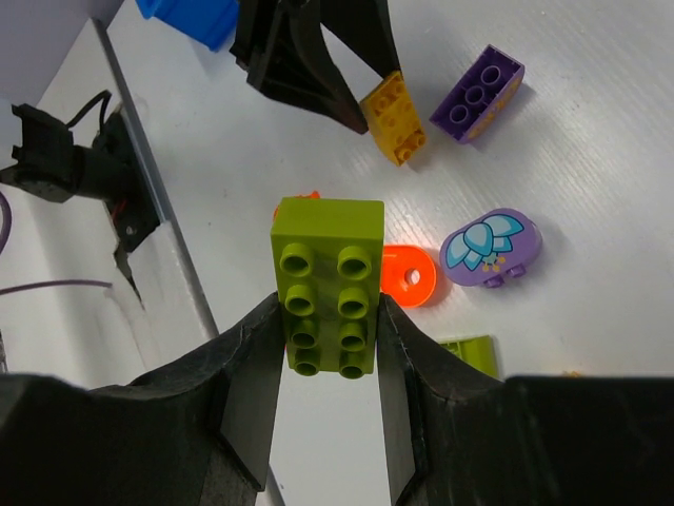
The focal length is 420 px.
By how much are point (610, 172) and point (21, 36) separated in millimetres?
804

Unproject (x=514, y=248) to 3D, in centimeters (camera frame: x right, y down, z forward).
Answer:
(10.5, -0.2, 25.7)

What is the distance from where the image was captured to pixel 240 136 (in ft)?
1.46

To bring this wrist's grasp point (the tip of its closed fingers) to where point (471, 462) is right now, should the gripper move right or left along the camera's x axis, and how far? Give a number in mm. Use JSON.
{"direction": "right", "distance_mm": 19}

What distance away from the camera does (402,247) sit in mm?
314

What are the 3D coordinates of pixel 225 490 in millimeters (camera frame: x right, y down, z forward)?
(-23, 47, 80)

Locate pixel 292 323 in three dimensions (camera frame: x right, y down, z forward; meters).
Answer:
(-0.017, 0.023, 0.133)

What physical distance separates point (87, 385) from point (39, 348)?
163 millimetres

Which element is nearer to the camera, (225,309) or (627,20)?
(627,20)

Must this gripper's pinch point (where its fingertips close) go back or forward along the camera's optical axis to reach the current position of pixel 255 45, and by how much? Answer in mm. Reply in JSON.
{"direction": "forward", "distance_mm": 94}

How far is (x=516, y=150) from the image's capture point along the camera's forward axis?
290 millimetres

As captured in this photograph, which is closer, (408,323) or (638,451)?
(638,451)

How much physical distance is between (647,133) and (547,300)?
118 mm

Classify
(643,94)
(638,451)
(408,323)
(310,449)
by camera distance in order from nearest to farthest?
(638,451) → (408,323) → (643,94) → (310,449)

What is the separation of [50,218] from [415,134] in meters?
0.67

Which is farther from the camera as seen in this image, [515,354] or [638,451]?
[515,354]

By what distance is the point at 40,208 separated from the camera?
717 millimetres

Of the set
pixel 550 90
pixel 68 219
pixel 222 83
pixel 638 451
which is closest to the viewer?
pixel 638 451

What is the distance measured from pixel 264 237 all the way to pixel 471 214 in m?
0.20

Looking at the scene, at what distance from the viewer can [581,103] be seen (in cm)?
26.9

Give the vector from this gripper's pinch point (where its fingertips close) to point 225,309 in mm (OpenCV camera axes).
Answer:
(-121, 43, 288)

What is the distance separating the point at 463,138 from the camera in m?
0.29

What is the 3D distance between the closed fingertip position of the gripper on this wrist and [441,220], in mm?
189

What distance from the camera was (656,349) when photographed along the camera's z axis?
0.24 m

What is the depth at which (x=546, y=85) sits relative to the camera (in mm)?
282

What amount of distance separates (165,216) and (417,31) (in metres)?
0.35

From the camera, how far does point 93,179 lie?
19.37 inches
